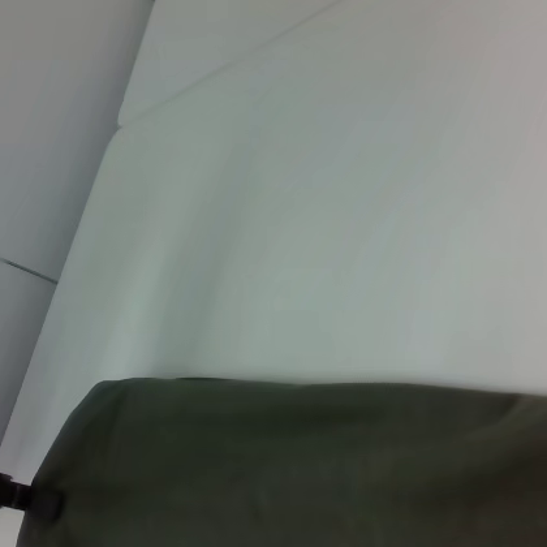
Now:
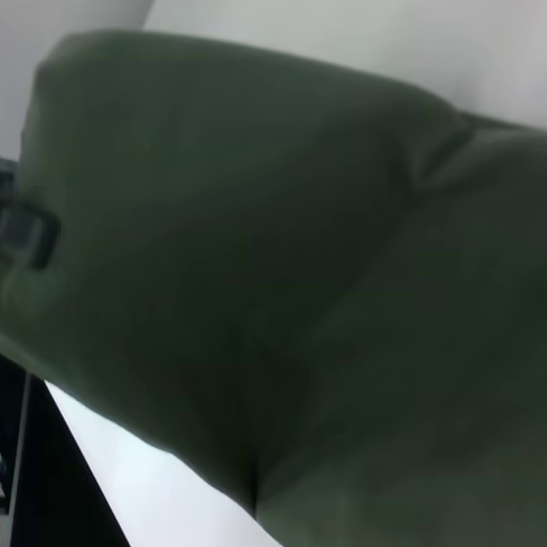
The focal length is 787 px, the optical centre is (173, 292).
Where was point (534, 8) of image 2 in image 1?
[258, 306]
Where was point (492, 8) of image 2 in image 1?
[239, 308]
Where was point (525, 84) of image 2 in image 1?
[258, 350]
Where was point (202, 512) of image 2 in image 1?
out of view
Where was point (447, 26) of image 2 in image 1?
[218, 321]
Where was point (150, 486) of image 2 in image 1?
out of view
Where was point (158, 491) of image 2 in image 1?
out of view
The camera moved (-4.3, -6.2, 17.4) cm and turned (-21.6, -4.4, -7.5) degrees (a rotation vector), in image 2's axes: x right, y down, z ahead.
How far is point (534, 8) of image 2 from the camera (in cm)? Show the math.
Same point in image 1: (258, 306)
Lens distortion: small
Corrected for the turn = (258, 306) rotated by (21.6, 4.4, 7.5) degrees = (346, 12)
Shift in x = 346 − 534 = -188 px
Pixels from centre = 346 − 173 = 173 px
Depth = (focal length × move right − pixels from centre × move ahead) / shift = (787 × (-4.3) − 173 × 17.4) / (-188) = (-3384.1 − 3010.2) / (-188) = -6394.3 / (-188) = 34.0 cm
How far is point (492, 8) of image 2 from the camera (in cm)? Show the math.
Same point in image 1: (239, 308)
Lens distortion: small
Corrected for the turn = (239, 308) rotated by (21.6, 4.4, 7.5) degrees = (325, 12)
Shift in x = 325 − 492 = -167 px
Pixels from centre = 325 − 173 = 152 px
Depth = (focal length × move right − pixels from centre × move ahead) / shift = (787 × (-4.3) − 152 × 17.4) / (-167) = (-3384.1 − 2644.8) / (-167) = -6028.9 / (-167) = 36.1 cm
